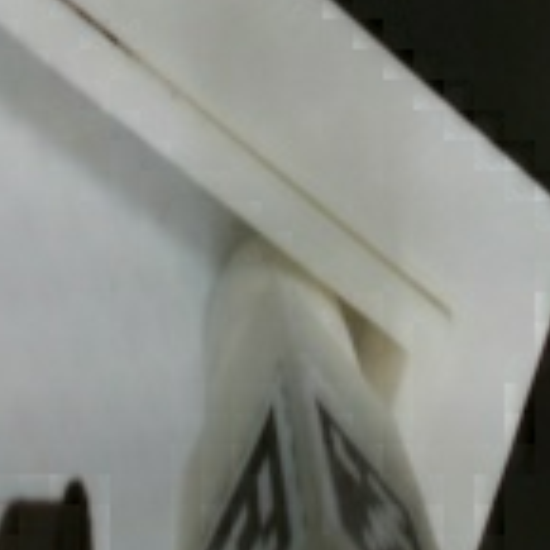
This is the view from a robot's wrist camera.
Looking through the camera, the point at (324, 221) is about 4.6 in away.
A string stretched from the point at (202, 100) to the point at (202, 248) would measure 1.4 in.
In camera coordinates, the point at (354, 96) has a depth of 4.4 in.
Between the point at (202, 248) and the point at (202, 100), the one closer to the camera is the point at (202, 100).
